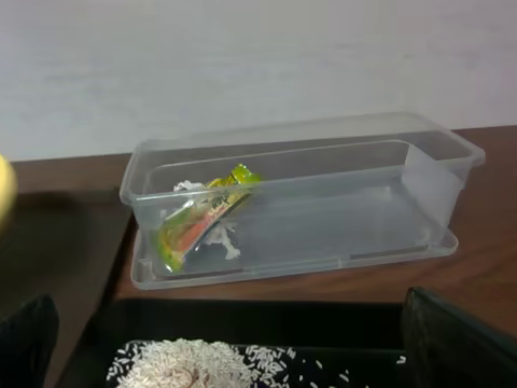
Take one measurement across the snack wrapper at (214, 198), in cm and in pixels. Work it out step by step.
Real span ≈ 13.2 cm
Endpoints: (160, 257), (244, 166)
Span in pixels = √((244 - 160)² + (257 - 166)²) = 124 px
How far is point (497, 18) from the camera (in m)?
0.508
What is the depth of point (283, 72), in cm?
55.0
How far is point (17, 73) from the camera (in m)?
0.557
